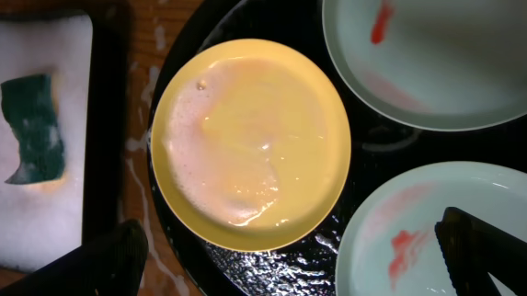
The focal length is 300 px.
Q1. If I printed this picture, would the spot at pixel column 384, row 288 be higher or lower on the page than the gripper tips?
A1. Lower

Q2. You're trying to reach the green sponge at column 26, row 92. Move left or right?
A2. Left

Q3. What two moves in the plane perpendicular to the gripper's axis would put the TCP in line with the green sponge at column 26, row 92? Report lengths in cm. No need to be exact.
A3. Left 27 cm, down 2 cm

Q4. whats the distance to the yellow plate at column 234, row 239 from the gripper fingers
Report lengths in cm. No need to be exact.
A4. Roughly 19 cm

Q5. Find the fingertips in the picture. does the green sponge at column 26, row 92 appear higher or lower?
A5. Higher

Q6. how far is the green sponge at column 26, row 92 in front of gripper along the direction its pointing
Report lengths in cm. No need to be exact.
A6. Roughly 23 cm

